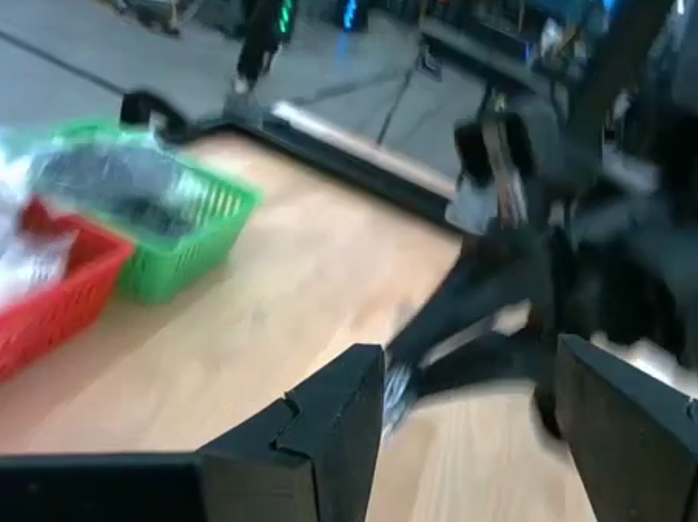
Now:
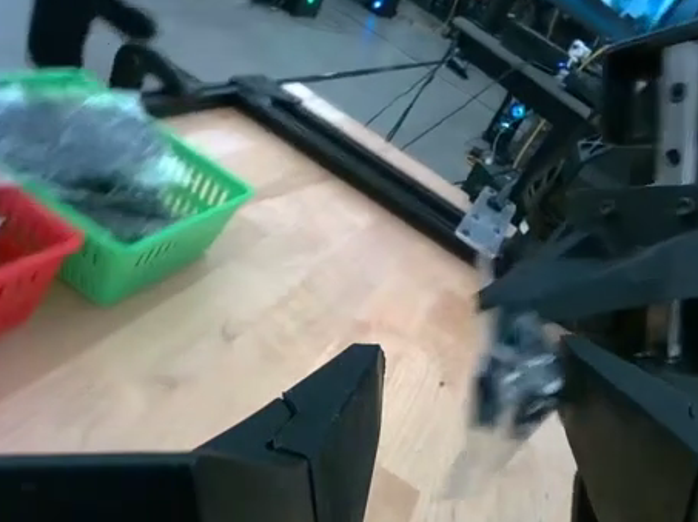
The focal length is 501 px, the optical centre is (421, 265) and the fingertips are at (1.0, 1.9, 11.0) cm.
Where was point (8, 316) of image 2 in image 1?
[86, 315]
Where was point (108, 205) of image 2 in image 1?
[147, 221]
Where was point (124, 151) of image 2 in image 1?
[152, 177]
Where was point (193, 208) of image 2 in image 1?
[214, 217]
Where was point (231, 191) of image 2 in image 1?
[243, 200]
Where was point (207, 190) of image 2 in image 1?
[223, 201]
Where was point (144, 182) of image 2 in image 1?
[171, 200]
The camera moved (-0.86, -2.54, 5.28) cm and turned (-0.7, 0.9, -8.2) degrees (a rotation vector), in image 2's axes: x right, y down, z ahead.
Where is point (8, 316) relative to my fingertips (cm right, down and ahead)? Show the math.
Same point in image 1: (86, 315)
Lens distortion: small
Without the rotation = (86, 315) rotated by (0.7, -0.9, 8.2) degrees = (71, 260)
Parallax in x = 71 - 8 = 63 px
Pixels from centre = 71 - 421 = -350 px
Depth = (focal length * move right - pixels from centre * move ahead) / parallax = (501 * (-0.86) - (-350) * 5.28) / 63 = (-430.86 - (-1848)) / 63 = 1417.14 / 63 = 22.5 cm
Right of the camera ≈ -18.8 cm
Down from the camera ≈ 2.3 cm
Offset = (right, down, depth) - fingertips = (-18.8, 2.3, 22.5) - (1.0, 1.9, 11.0) = (-19.8, 0.4, 11.5) cm
Would closing now pinch that exact spot? no
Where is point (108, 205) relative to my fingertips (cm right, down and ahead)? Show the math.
Same point in image 1: (147, 221)
Lens distortion: small
Without the rotation = (147, 221) rotated by (0.7, -0.9, 8.2) degrees = (146, 175)
Parallax in x = 146 - 108 = 38 px
Pixels from centre = 146 - 421 = -275 px
Depth = (focal length * move right - pixels from centre * move ahead) / parallax = (501 * (-0.86) - (-275) * 5.28) / 38 = (-430.86 - (-1452)) / 38 = 1021.14 / 38 = 26.9 cm
Right of the camera ≈ -17.0 cm
Down from the camera ≈ -3.2 cm
Offset = (right, down, depth) - fingertips = (-17.0, -3.2, 26.9) - (1.0, 1.9, 11.0) = (-18.0, -5.1, 15.9) cm
Would closing now pinch that exact spot? no
